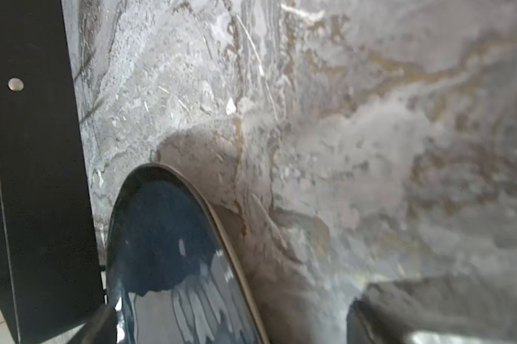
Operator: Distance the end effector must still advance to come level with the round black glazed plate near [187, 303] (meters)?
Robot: 0.040 meters
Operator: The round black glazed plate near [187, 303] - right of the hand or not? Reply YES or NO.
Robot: NO
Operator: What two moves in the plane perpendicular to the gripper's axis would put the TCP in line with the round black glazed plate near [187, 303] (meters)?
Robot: left 0.019 meters, then down 0.044 meters
